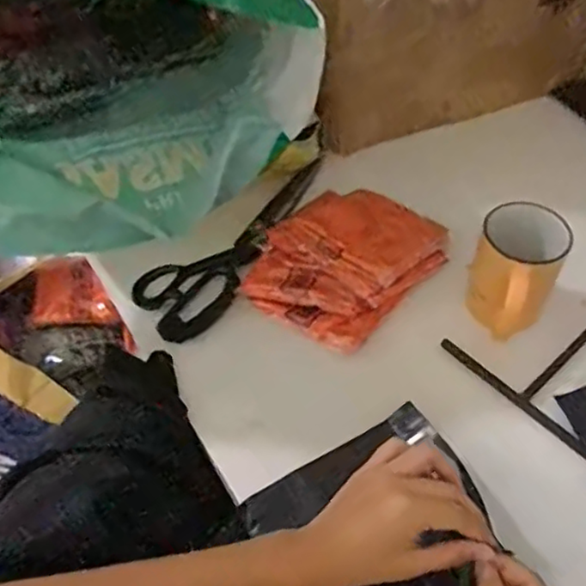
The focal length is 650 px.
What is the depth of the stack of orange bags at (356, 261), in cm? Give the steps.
Opposite edges: (275, 225), (404, 297)
Actual size ~ 14.5 cm
Size in pixels = sqrt((404 - 275)**2 + (297 - 225)**2) = 148 px
Depth = focal length * actual size / size in pixels = 650 * 14.5 / 148 = 63.7 cm
